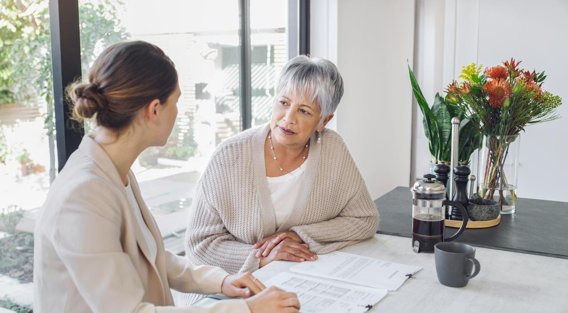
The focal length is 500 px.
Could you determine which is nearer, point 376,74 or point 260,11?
point 260,11

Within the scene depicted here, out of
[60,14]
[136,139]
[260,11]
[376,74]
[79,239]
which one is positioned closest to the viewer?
[79,239]

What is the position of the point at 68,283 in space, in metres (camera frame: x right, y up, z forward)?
(-0.44, -0.26, 1.01)

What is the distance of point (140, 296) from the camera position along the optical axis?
3.29ft

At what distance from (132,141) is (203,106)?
5.35 feet

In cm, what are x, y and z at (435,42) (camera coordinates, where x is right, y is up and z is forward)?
(120, 90, 395)

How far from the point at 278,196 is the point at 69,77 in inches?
32.3

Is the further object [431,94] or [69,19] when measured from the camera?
[431,94]

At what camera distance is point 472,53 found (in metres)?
3.74

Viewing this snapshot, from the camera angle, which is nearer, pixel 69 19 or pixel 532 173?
pixel 69 19

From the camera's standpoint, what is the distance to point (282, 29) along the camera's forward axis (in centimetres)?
331

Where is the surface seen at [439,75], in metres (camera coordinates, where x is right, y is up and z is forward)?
(1.23, 0.64, 3.95)

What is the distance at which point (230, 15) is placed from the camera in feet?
9.43

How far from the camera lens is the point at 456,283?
128 cm

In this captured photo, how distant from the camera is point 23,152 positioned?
6.01ft

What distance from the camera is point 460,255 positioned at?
127 centimetres

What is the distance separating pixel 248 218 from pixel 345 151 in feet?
1.56

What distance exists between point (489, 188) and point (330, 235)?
724mm

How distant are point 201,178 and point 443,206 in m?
0.83

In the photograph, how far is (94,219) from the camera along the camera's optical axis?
38.2 inches

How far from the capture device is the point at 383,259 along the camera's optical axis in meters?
1.52

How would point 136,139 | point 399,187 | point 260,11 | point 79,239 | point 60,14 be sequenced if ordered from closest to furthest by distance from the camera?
1. point 79,239
2. point 136,139
3. point 60,14
4. point 399,187
5. point 260,11

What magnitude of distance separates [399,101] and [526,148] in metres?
1.04
